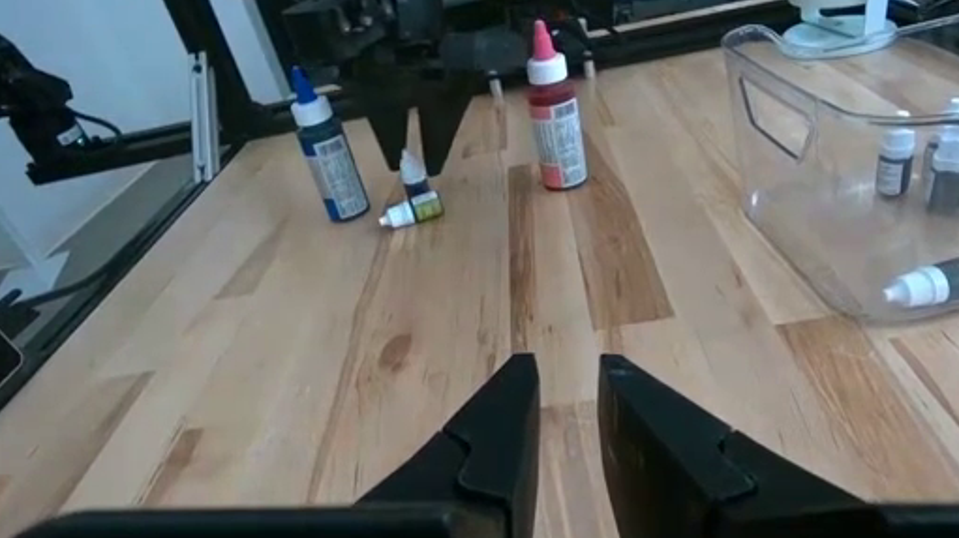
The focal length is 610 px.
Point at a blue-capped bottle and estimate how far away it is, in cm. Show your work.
Position in the image: (319, 128)
Edges: (294, 68), (353, 218)
Span in the image = sqrt((353 - 294)^2 + (218 - 68)^2) = 161 px
True span: about 12.0 cm
Distance = focal length * true span / span in the image = 610 * 12.0 / 161 = 45.5 cm
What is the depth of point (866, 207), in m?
0.36
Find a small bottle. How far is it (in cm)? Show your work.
Position in the image: (552, 90)
Edges: (537, 21), (568, 189)
Span in the image = sqrt((568 - 537)^2 + (189 - 21)^2) = 171 px
True span: about 12.1 cm
Distance = focal length * true span / span in the image = 610 * 12.1 / 171 = 43.2 cm
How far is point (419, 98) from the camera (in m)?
0.42
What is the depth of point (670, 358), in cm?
29.4
